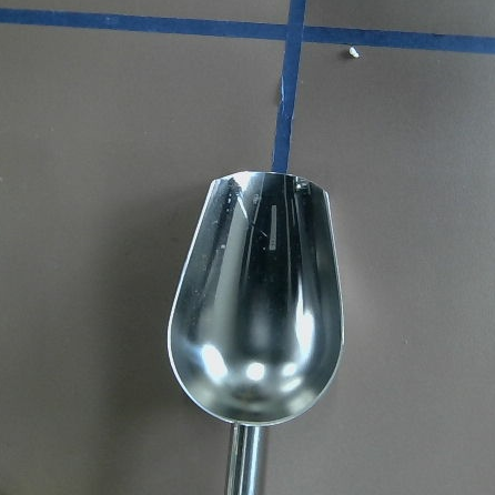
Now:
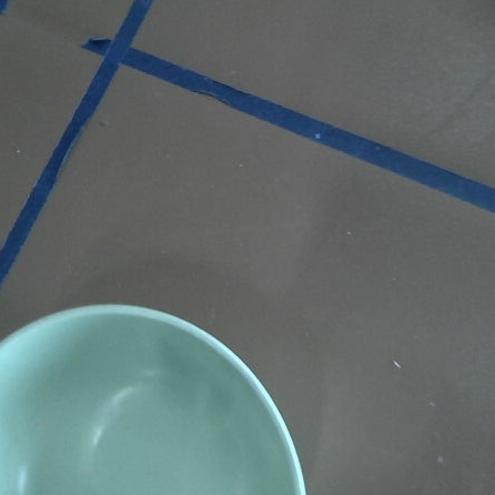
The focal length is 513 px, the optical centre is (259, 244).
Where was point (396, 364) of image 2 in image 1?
out of view
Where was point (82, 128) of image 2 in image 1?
out of view
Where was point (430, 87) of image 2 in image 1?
out of view
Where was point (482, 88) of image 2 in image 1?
out of view
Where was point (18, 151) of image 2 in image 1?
out of view
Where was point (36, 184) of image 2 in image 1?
out of view
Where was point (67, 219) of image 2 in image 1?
out of view
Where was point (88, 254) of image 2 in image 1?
out of view
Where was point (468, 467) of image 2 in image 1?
[15, 174]
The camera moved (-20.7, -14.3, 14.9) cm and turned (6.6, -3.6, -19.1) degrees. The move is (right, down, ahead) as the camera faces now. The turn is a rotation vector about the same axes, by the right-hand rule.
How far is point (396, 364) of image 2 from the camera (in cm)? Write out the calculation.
Same point in image 1: out of view, so can't triangulate
Estimated depth ≈ 21.6 cm
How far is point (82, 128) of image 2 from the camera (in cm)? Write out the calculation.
Same point in image 1: out of view, so can't triangulate
Estimated depth ≈ 25.4 cm
